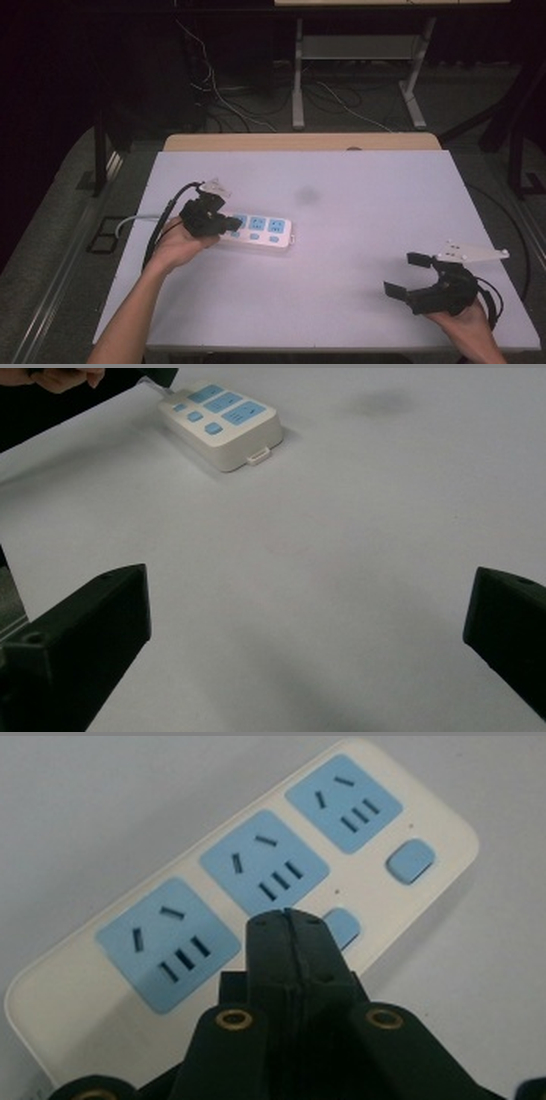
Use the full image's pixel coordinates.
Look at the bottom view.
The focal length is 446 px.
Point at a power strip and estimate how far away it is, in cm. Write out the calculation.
Position in the image: (248, 892)
Edge pixels: (47, 1072), (431, 797)
Size in the image = √((431 − 47)² + (1072 − 797)²) = 472 px
Real size ≈ 16.5 cm
Depth = focal length × real size ÷ size in the image = 446 × 16.5 ÷ 472 = 15.6 cm
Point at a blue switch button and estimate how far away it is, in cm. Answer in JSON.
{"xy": [342, 925], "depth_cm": 14.9}
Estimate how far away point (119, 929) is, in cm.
14.1
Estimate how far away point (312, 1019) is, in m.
0.074
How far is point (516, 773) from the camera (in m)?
0.219
